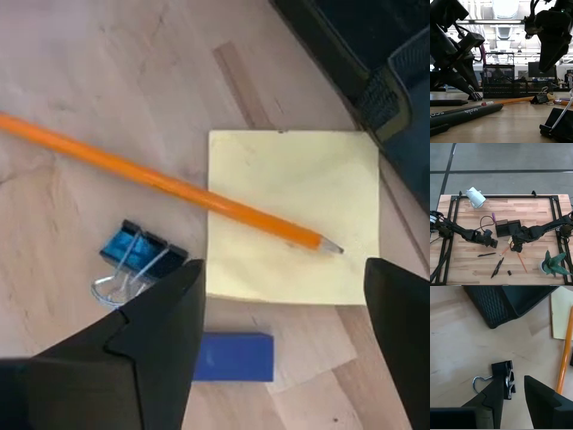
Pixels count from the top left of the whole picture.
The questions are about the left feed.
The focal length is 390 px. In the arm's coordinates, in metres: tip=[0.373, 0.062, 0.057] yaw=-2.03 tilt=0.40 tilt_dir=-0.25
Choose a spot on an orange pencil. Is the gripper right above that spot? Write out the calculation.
Orange pencil: pixel (145, 177)
Going straight down, the gripper lands at: (293, 259)
Error right in the image ≈ -0.065 m
Error up in the image ≈ 0.036 m
Image right, in the arm's axes = (cos(yaw), sin(yaw)) = (cos(-2.03), sin(-2.03)) = (-0.443, -0.896)
Image up, in the arm's axes = (-sin(yaw), cos(yaw)) = (0.896, -0.443)
Move = error right × image right + error up × image up = -0.065 × (-0.443, -0.896) + 0.036 × (0.896, -0.443) = (0.061, 0.042) m
Target = tip + move = (0.373, 0.062) + (0.061, 0.042) = (0.434, 0.104) m
Distance to move = √(0.061² + 0.042²) = 0.074 m
Lined up (within 0.02 m)? 0.074 ≥ 0.02, so no
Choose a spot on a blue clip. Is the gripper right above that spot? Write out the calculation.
Blue clip: pixel (130, 253)
Going straight down, the gripper lands at: (293, 259)
Error right in the image ≈ -0.069 m
Error up in the image ≈ 0.003 m
Image right, in the arm's axes = (cos(yaw), sin(yaw)) = (cos(-2.03), sin(-2.03)) = (-0.443, -0.896)
Image up, in the arm's axes = (-sin(yaw), cos(yaw)) = (0.896, -0.443)
Move = error right × image right + error up × image up = -0.069 × (-0.443, -0.896) + 0.003 × (0.896, -0.443) = (0.033, 0.060) m
Target = tip + move = (0.373, 0.062) + (0.033, 0.060) = (0.406, 0.122) m
Distance to move = √(0.033² + 0.060²) = 0.068 m
Lined up (within 0.02 m)? 0.068 ≥ 0.02, so no
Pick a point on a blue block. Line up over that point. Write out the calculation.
Blue block: pixel (232, 356)
Going straight down, the gripper lands at: (293, 259)
Error right in the image ≈ -0.026 m
Error up in the image ≈ -0.042 m
Image right, in the arm's axes = (cos(yaw), sin(yaw)) = (cos(-2.03), sin(-2.03)) = (-0.443, -0.896)
Image up, in the arm's axes = (-sin(yaw), cos(yaw)) = (0.896, -0.443)
Move = error right × image right + error up × image up = -0.026 × (-0.443, -0.896) + (-0.042) × (0.896, -0.443) = (-0.026, 0.042) m
Target = tip + move = (0.373, 0.062) + (-0.026, 0.042) = (0.347, 0.104) m
Distance to move = √((-0.026)² + 0.042²) = 0.049 m
Lined up before moving (within 0.02 m)? 0.049 ≥ 0.02, so no
